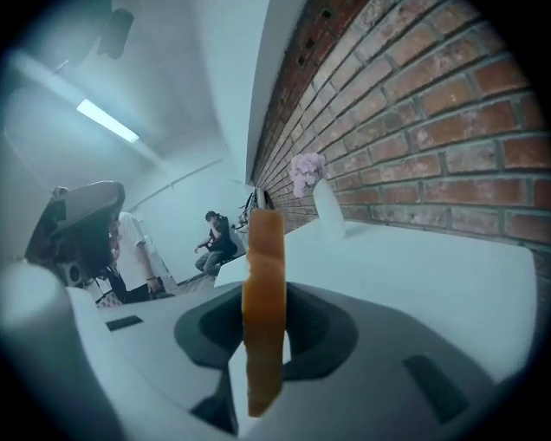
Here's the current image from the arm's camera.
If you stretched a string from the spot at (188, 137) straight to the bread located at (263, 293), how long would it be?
3.22 m or so.
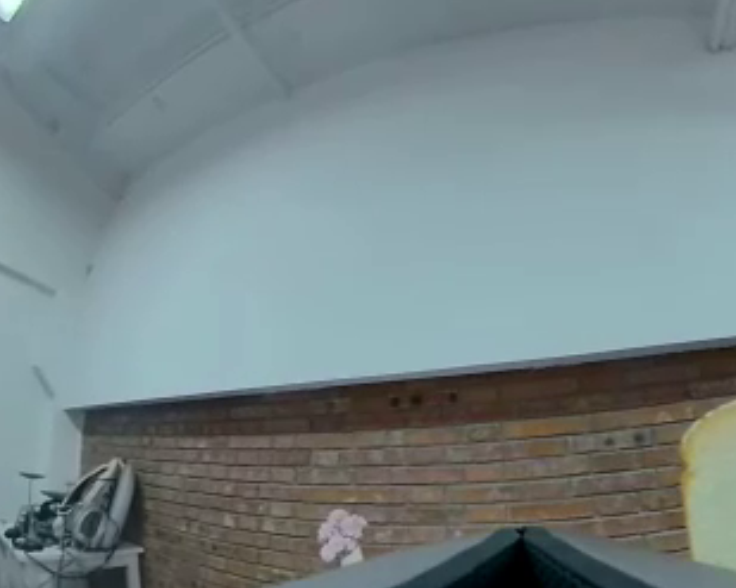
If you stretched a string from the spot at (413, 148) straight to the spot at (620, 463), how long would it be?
1.28 m or so.
